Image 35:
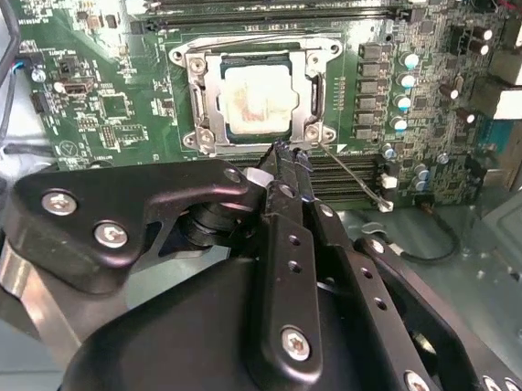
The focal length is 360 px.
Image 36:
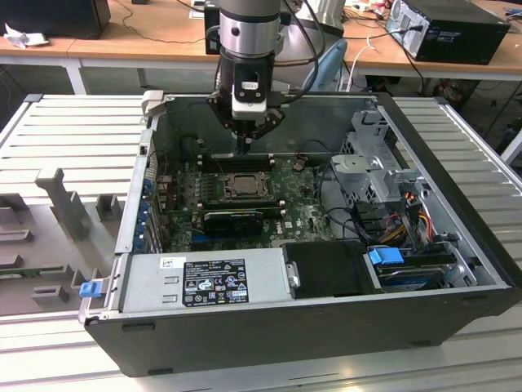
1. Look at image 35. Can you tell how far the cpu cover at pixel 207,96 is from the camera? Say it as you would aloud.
Twenty-two centimetres.
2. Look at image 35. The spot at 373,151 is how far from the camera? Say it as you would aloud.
Twenty-five centimetres.
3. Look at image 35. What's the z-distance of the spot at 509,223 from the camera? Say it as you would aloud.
Twenty-one centimetres.
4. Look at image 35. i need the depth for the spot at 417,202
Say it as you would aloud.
Twenty-seven centimetres.
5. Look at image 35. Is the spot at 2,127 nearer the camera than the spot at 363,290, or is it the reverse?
The spot at 363,290.
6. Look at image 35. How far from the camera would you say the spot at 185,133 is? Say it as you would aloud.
Twenty-four centimetres.
